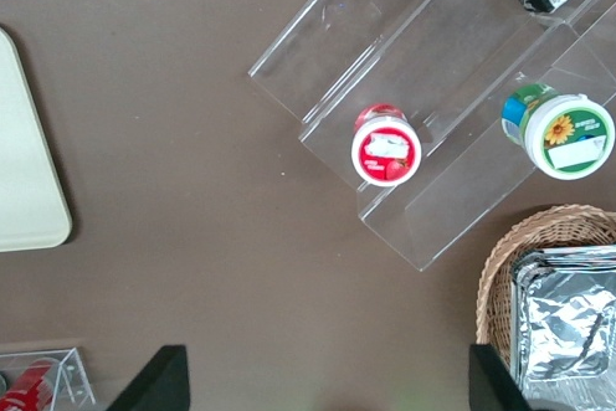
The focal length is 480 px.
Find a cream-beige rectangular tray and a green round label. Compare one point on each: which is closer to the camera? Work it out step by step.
Cream-beige rectangular tray: at (11, 204), depth ~ 57.1 cm
Green round label: at (574, 142), depth ~ 30.9 cm
Depths: 30.9 < 57.1
Closer: green round label
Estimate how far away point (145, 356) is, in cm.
64.9
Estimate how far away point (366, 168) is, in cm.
37.7
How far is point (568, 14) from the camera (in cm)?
37.4
